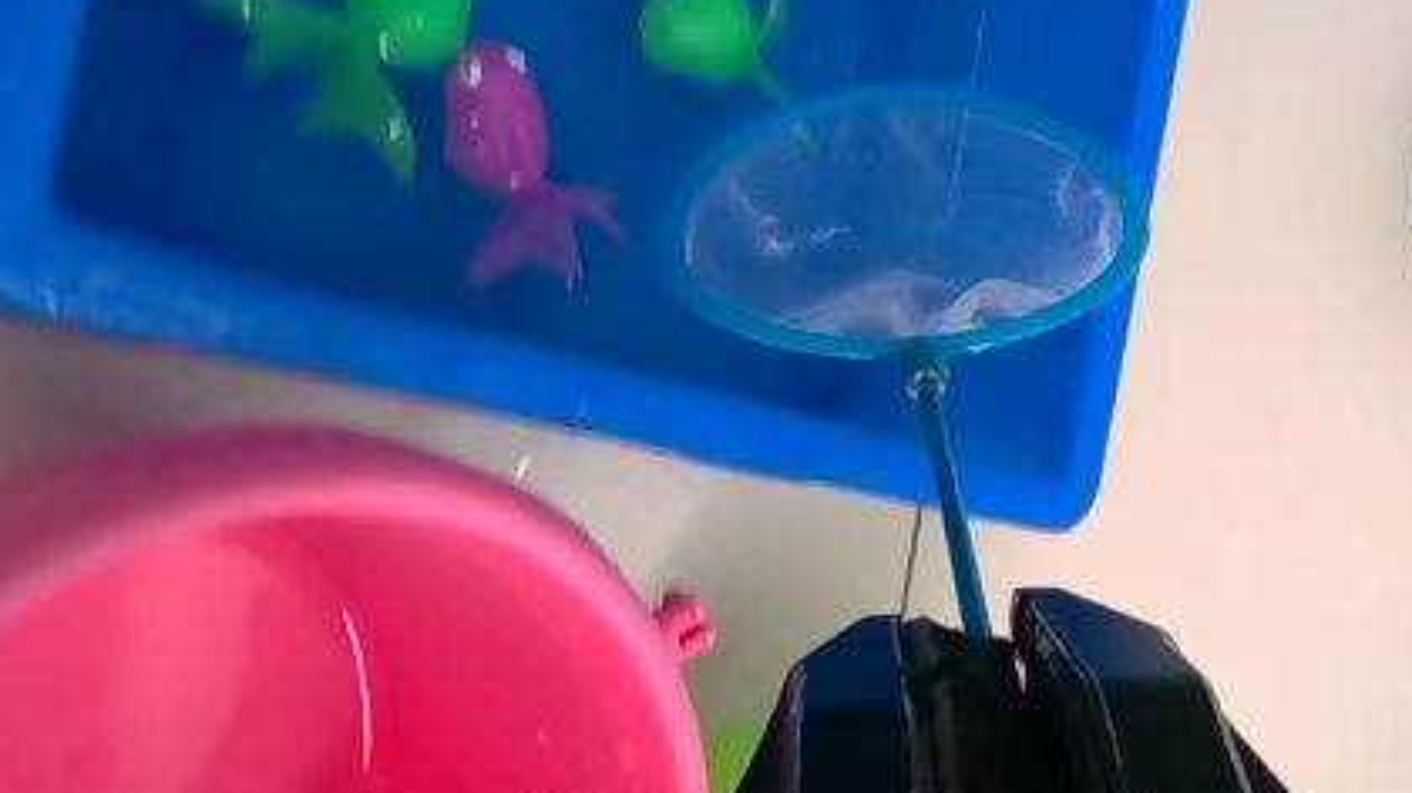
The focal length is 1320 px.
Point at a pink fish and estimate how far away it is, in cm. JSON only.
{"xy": [495, 109], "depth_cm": 20.7}
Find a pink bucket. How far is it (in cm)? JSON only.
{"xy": [263, 784], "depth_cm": 20.3}
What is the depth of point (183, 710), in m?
0.19
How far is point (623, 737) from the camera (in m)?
0.17
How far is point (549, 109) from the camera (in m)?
0.22
